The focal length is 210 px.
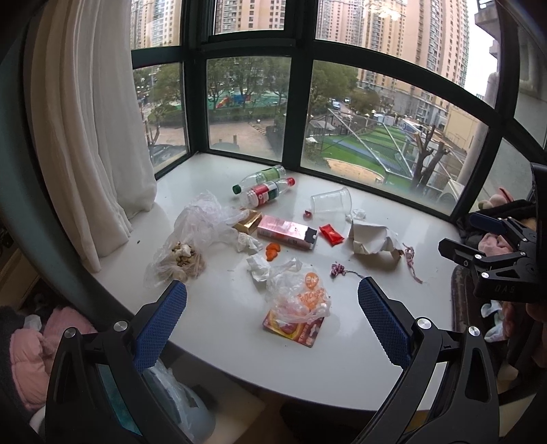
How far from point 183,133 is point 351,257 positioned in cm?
90.6

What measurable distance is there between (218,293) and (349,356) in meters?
0.327

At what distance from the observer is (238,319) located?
1.353 feet

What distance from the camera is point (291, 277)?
0.498m

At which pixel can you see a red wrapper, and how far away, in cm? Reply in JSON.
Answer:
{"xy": [308, 334], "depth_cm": 39.3}

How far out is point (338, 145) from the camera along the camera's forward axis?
782 millimetres

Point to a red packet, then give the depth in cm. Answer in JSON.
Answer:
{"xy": [330, 234], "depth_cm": 61.2}

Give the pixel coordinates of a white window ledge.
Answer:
(239,341)

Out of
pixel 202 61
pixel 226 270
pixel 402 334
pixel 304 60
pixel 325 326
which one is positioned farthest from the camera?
pixel 202 61

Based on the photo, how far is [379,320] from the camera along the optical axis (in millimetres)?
87

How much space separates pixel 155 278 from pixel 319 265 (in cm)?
40.8

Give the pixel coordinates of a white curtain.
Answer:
(95, 136)

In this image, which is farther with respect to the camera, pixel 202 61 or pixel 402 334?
pixel 202 61

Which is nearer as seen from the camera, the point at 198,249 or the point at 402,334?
the point at 402,334

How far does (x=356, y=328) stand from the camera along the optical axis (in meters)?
0.403

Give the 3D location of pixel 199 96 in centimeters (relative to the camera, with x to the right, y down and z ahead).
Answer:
(-34.0, -58.7, 81.1)

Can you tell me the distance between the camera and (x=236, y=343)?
370 millimetres

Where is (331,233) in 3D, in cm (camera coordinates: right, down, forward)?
(17.6, 3.4, 61.2)

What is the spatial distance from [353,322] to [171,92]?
41.16 inches

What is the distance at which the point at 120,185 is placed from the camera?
516 millimetres

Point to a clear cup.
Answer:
[331, 204]

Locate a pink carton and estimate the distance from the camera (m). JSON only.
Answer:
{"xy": [287, 232], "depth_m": 0.581}

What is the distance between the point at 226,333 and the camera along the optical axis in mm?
384
